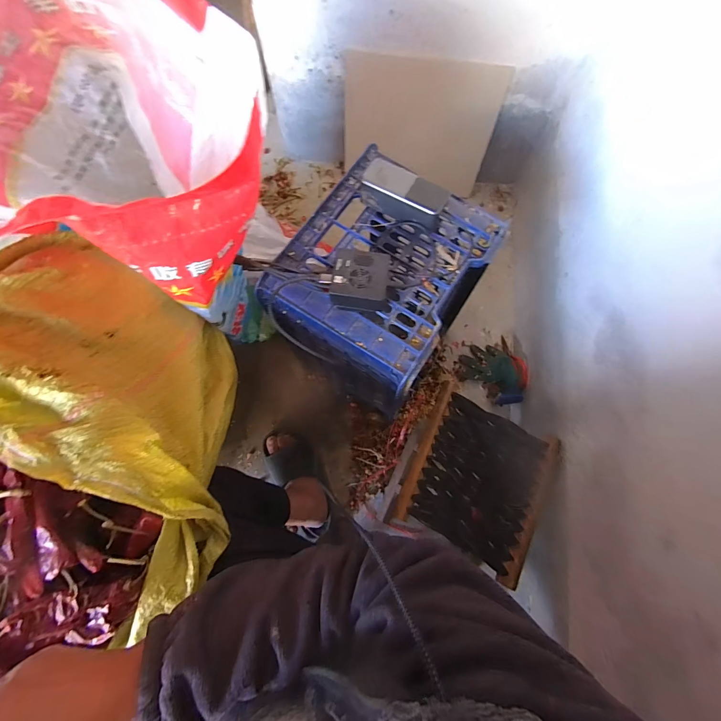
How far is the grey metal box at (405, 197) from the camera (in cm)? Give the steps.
Opposite edges: (363, 173), (439, 215)
True size ≈ 13.3 cm
Apparent size = √((439 - 363)² + (215 - 173)²) = 87 px
Focal length ≈ 350 px
Depth = focal length × true size / apparent size = 350 × 13.3 / 87 = 53.5 cm
